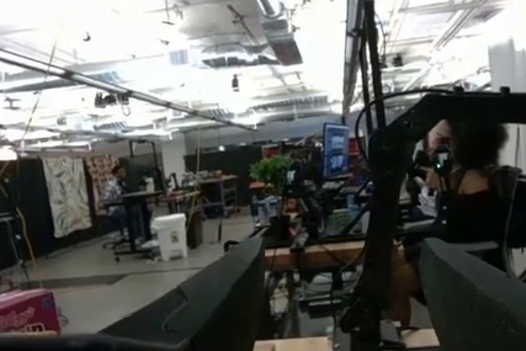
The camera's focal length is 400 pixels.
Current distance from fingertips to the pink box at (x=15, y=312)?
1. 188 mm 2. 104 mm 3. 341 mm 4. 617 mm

3. 341 mm

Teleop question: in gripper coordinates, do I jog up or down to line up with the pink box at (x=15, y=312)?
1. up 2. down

2. down

